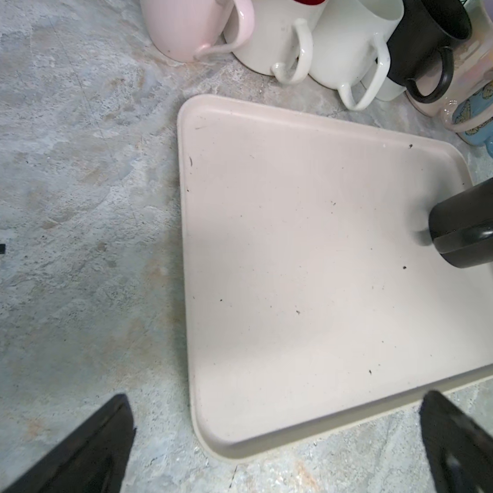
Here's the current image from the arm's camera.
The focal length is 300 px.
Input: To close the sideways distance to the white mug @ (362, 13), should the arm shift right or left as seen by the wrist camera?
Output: right
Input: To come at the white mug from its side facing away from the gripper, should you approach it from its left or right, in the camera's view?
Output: right
